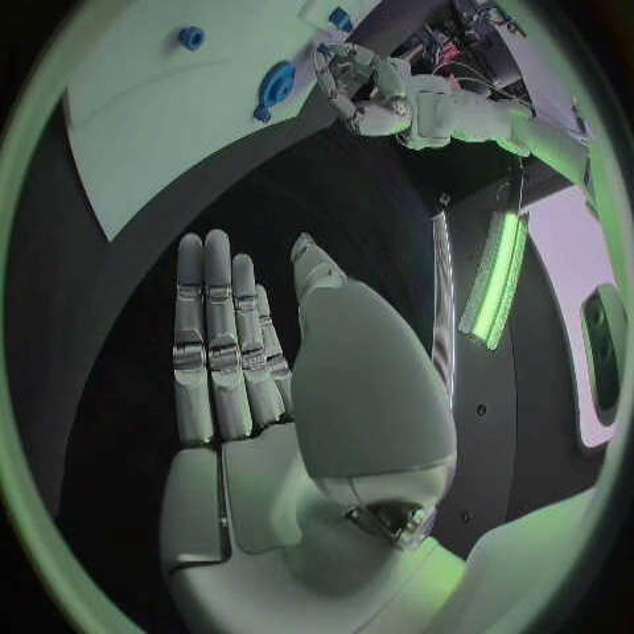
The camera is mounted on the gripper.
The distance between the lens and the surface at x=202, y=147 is 6.0 in.
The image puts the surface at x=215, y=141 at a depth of 6.5 in.
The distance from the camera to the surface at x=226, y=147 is 7.6 in.
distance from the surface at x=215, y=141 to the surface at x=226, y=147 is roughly 1.2 in
